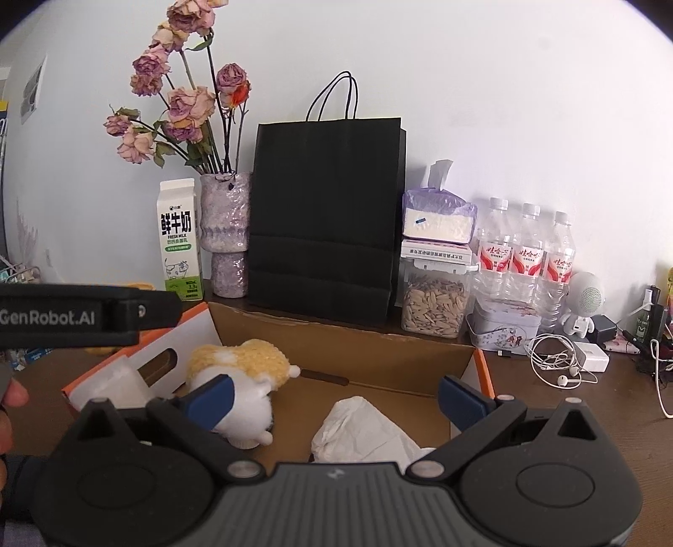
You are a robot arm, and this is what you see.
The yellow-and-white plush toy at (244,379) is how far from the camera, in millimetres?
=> 231
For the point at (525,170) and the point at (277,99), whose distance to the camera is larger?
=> point at (277,99)
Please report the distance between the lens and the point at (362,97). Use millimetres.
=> 484
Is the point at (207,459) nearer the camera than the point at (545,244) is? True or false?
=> true
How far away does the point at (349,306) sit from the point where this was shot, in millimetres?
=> 506
